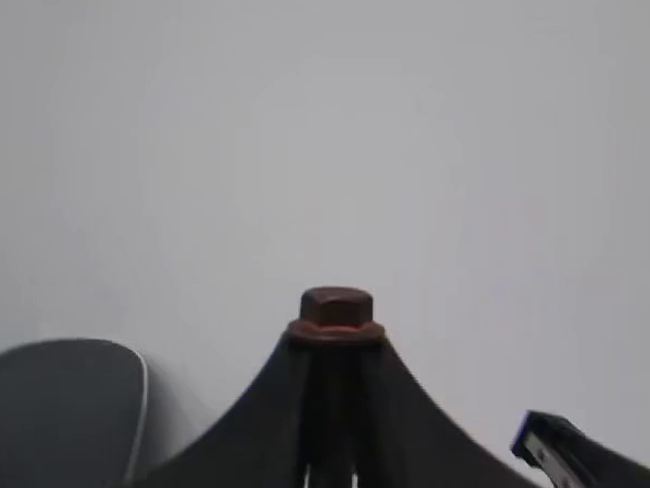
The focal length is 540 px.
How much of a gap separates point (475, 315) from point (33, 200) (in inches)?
33.39

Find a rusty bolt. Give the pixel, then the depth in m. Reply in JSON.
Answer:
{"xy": [335, 308], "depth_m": 0.105}

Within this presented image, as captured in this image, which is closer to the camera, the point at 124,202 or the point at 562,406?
the point at 562,406

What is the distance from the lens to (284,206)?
78.0 centimetres

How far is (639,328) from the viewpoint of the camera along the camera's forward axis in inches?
22.66

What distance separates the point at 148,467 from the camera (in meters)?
0.965

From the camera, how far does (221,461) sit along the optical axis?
7.0 centimetres

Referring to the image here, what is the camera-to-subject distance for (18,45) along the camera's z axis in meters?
1.024

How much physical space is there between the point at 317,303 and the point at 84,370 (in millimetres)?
991

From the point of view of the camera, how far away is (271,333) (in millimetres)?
814

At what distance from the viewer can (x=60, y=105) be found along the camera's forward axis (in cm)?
98.2

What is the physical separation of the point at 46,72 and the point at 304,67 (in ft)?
1.800

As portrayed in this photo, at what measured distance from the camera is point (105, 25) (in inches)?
35.58

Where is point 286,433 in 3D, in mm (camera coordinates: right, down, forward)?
(-6, 27, 79)

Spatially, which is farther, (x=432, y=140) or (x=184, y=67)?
(x=184, y=67)

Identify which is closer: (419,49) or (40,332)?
(419,49)

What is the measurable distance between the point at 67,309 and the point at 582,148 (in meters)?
0.909

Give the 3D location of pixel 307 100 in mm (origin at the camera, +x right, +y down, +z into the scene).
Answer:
(-24, -199, 742)
